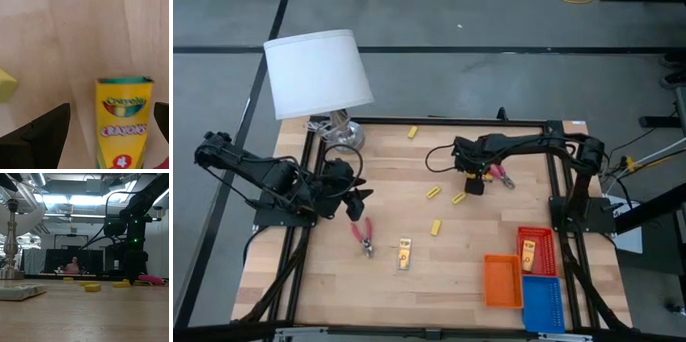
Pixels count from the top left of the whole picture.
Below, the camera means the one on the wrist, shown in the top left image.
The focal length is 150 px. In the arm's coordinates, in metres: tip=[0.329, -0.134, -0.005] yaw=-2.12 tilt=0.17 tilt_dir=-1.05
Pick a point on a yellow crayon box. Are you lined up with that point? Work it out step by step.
Yellow crayon box: at (123, 123)
Where the gripper would land: (114, 109)
Offset right in the image: about 0.003 m
Offset up in the image: about -0.004 m
Image right, in the arm's axes = (cos(yaw), sin(yaw)) = (cos(-2.12), sin(-2.12)) = (-0.522, -0.853)
Image up, in the arm's axes = (-sin(yaw), cos(yaw)) = (0.853, -0.522)
Move = offset right * image right + offset up * image up = 0.003 * (-0.522, -0.853) + (-0.004) * (0.853, -0.522) = (-0.005, 0.000) m
Goal = tip + move = (0.329, -0.134) + (-0.005, 0.000) = (0.324, -0.134) m
Length of the move = sqrt((-0.005)^2 + 0.000^2) = 0.005 m
Lined up (within 0.02 m)? 0.005 < 0.02, so yes
